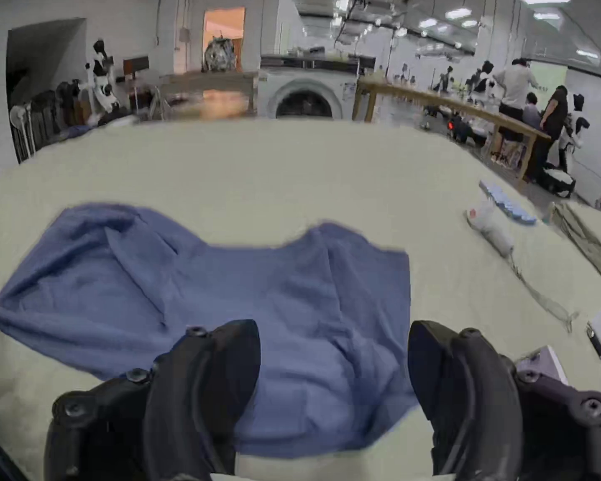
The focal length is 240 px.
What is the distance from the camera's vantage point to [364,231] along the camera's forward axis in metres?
0.348

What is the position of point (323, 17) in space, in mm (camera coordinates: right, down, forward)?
(465, -6936, 5213)

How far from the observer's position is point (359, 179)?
1.585 feet

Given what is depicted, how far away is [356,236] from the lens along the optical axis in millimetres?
315

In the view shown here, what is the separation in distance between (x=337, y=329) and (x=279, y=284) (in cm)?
9.2

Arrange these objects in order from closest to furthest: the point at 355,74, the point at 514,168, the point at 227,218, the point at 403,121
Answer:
1. the point at 227,218
2. the point at 355,74
3. the point at 514,168
4. the point at 403,121

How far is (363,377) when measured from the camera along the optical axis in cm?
18.0

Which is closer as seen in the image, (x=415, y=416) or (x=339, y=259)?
(x=415, y=416)

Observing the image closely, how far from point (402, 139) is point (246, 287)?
0.793 meters

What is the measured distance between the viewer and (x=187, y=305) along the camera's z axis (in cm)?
23.8

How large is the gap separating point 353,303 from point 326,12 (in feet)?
28.391

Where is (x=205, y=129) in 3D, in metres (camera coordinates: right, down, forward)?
(-0.357, -0.388, 0.760)

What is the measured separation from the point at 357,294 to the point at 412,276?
0.301 ft

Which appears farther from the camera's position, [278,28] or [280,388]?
[278,28]

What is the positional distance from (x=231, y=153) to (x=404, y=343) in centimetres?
56.4

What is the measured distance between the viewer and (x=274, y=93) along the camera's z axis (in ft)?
4.071

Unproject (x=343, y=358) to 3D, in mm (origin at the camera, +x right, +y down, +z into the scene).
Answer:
(34, 105, 192)

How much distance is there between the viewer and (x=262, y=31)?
4313 millimetres

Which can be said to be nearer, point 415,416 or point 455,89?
point 415,416

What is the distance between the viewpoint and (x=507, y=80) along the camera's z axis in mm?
1883

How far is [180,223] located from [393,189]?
1.335 ft

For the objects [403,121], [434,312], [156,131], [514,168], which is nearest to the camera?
[434,312]

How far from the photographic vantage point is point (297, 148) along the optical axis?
1.997 ft
